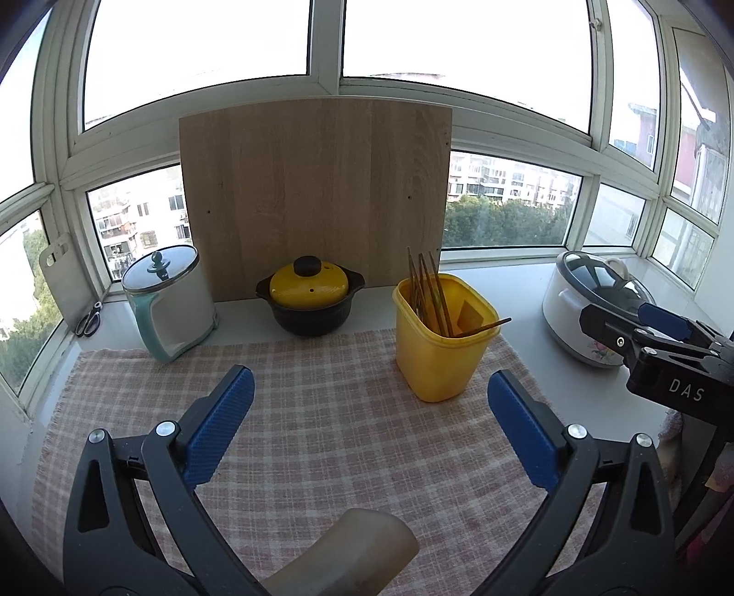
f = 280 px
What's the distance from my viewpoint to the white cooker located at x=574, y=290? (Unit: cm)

41.5 cm from the camera.

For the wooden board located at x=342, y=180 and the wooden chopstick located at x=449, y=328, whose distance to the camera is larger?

I'd go with the wooden board.

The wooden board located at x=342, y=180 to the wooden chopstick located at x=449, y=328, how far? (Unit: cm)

It's about 33.6 cm.

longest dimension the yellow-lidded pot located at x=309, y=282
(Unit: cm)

Probably 14.2 cm.

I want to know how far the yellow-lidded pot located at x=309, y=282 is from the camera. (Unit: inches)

Looks like 18.7 in.

